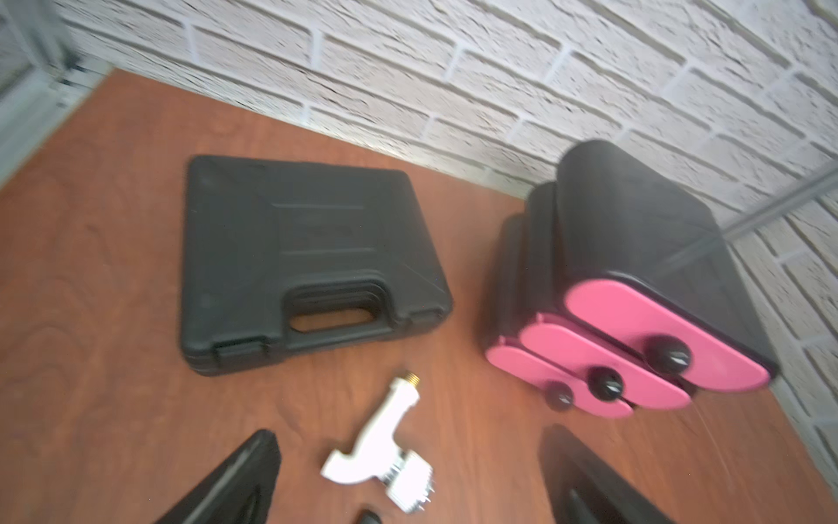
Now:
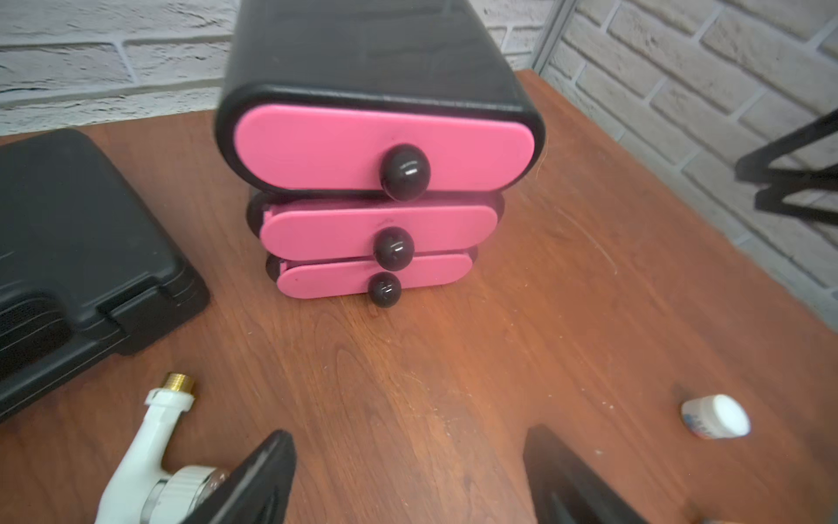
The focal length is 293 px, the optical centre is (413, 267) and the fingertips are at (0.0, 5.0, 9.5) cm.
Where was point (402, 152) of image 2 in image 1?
[677, 344]
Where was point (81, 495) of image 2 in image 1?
[337, 423]
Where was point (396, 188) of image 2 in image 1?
[656, 361]
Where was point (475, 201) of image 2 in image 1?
[681, 386]
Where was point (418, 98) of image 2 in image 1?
[707, 320]
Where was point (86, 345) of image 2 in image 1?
[385, 328]
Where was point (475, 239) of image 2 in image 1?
[656, 405]
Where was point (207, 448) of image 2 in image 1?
[411, 442]
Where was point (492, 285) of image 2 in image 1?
[622, 435]
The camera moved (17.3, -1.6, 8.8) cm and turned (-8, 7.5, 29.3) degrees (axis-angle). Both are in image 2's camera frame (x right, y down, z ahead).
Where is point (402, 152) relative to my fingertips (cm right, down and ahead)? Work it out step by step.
In image 1: (677, 344)
Lens distortion: small
Without the rotation = (677, 344) rotated by (8, -7.5, -29.3) degrees = (610, 182)
Parallax in x = 610 - 402 = 208 px
Pixels from centre = 610 - 413 = 197 px
Depth = (focal length · move right - pixels from centre · move ahead) / parallax = (293 · 17.3 - 197 · 8.8) / 208 = (5068.9 - 1733.6) / 208 = 3335.3 / 208 = 16.0 cm
Right of the camera ≈ -0.6 cm
Down from the camera ≈ -5.9 cm
Offset = (right, down, depth) - fingertips = (-0.6, -5.9, 16.0) - (0.0, 5.0, 9.5) = (-0.6, -10.9, 6.5) cm
Would closing now pinch that exact spot? no
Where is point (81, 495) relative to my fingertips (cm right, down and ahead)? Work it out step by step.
In image 1: (337, 423)
Lens distortion: small
Without the rotation = (337, 423) rotated by (8, -7.5, -29.3) degrees = (377, 404)
Parallax in x = 377 - 81 = 296 px
Pixels from centre = 377 - 413 = -36 px
Depth = (focal length · move right - pixels from centre · move ahead) / parallax = (293 · 17.3 - (-36) · 8.8) / 296 = (5068.9 - (-316.8)) / 296 = 5385.7 / 296 = 18.2 cm
Right of the camera ≈ -20.7 cm
Down from the camera ≈ 13.3 cm
Offset = (right, down, depth) - fingertips = (-20.7, 13.3, 18.2) - (0.0, 5.0, 9.5) = (-20.7, 8.3, 8.7) cm
Would closing now pinch that exact spot? no
